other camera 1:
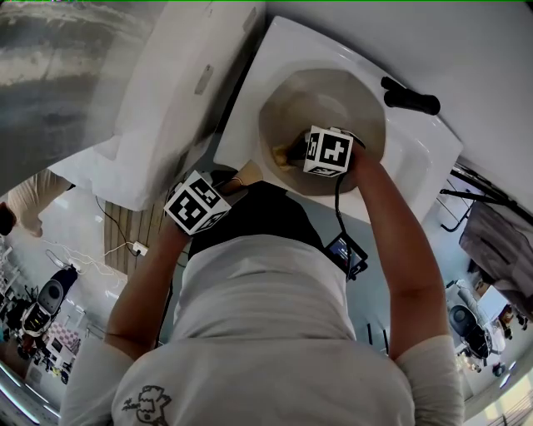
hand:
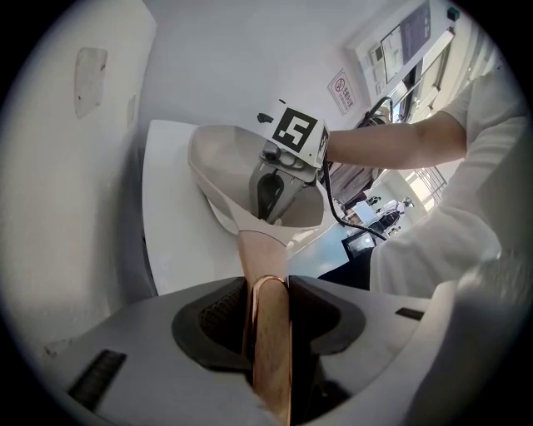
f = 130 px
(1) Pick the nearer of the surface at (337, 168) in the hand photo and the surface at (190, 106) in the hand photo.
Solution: The surface at (190, 106) in the hand photo.
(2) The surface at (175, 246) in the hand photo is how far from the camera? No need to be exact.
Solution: 133 mm.
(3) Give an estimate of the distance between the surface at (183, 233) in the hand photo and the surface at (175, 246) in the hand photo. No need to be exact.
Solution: 22 mm.
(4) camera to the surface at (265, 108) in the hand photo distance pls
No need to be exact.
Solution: 371 mm.
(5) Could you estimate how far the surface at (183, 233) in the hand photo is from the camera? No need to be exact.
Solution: 149 mm.
